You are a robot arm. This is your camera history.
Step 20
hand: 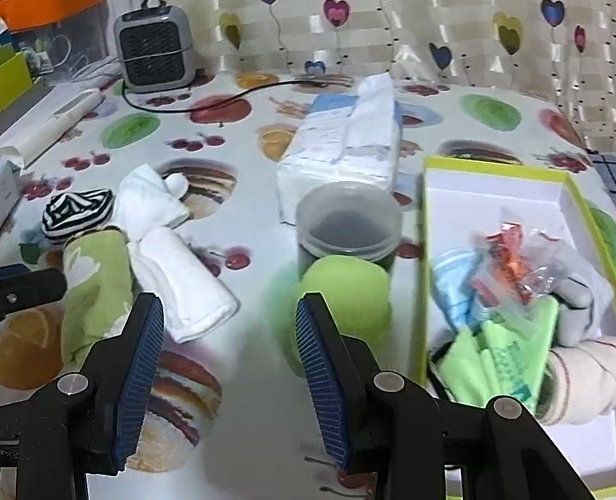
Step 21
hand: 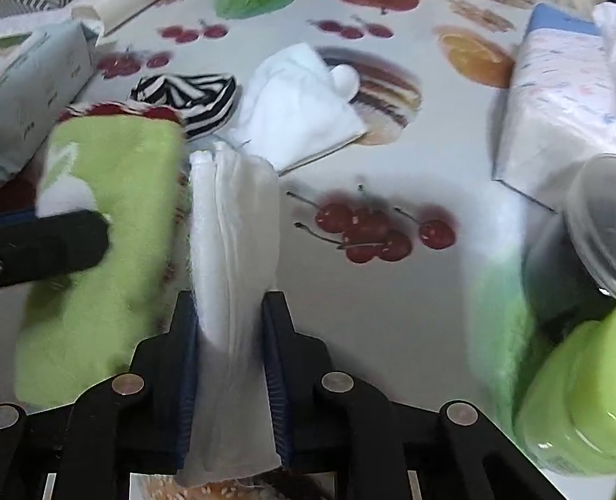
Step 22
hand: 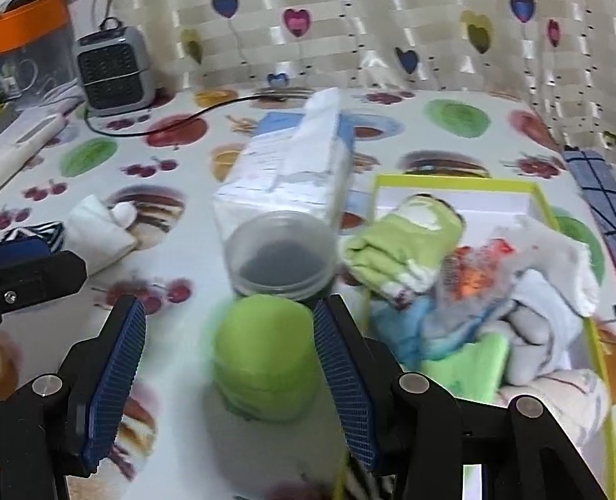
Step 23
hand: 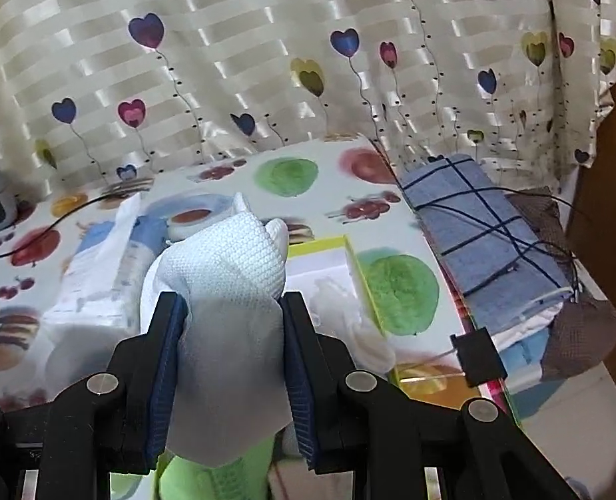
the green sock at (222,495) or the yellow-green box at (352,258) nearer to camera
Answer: the green sock
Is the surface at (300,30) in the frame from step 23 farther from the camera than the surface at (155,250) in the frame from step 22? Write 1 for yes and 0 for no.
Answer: 1
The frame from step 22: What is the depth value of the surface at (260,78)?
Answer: approx. 666 mm
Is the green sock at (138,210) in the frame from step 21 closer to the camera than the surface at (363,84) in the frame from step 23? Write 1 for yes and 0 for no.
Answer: 1
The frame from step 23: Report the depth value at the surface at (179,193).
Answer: approx. 539 mm
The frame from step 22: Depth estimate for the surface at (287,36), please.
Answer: approx. 619 mm
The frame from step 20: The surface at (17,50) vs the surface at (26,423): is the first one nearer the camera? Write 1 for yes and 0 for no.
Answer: 0
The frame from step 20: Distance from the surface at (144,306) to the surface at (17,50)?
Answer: approx. 866 mm
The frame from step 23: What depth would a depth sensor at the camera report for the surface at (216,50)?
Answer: approx. 597 mm
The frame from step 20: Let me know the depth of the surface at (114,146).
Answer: approx. 455 mm
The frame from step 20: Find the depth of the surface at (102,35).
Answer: approx. 750 mm
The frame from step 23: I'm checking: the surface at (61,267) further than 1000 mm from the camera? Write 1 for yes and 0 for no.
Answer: 0
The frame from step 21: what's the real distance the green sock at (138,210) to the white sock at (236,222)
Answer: approx. 31 mm
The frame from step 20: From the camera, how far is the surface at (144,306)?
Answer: approx. 107 mm
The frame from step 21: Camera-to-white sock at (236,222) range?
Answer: approx. 113 mm
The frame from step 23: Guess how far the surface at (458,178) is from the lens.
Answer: approx. 727 mm
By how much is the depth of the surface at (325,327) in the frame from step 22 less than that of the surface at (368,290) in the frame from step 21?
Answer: 66 mm
